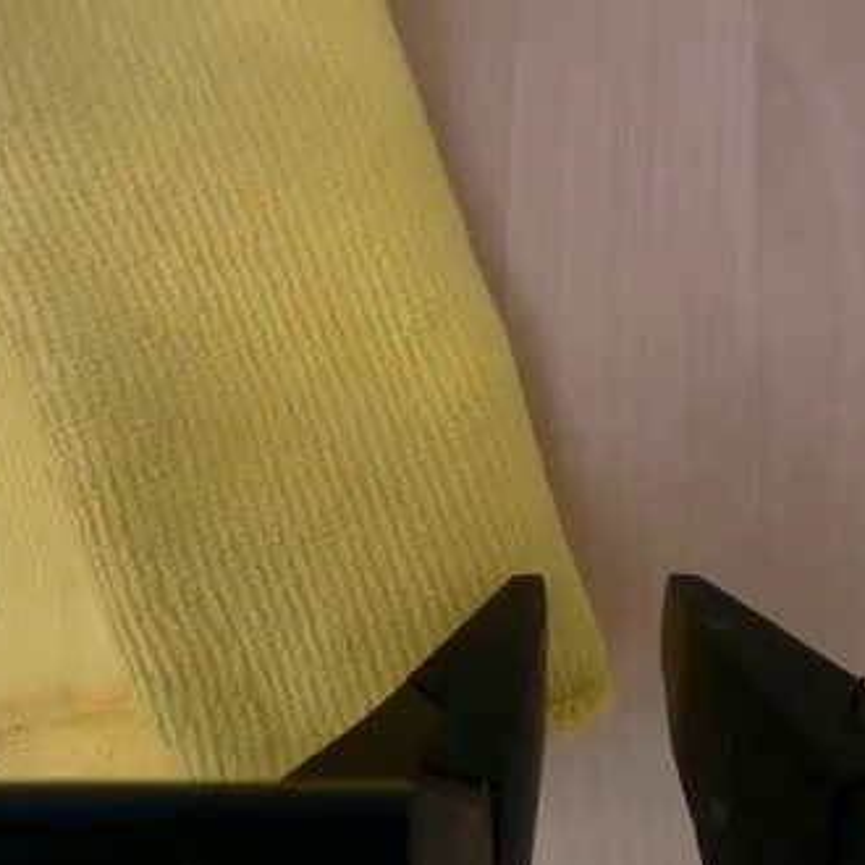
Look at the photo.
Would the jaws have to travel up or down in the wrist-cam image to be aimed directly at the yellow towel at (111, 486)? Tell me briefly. The gripper should go up.
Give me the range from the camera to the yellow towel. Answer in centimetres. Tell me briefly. That's 10.3cm.
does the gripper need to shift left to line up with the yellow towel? Yes
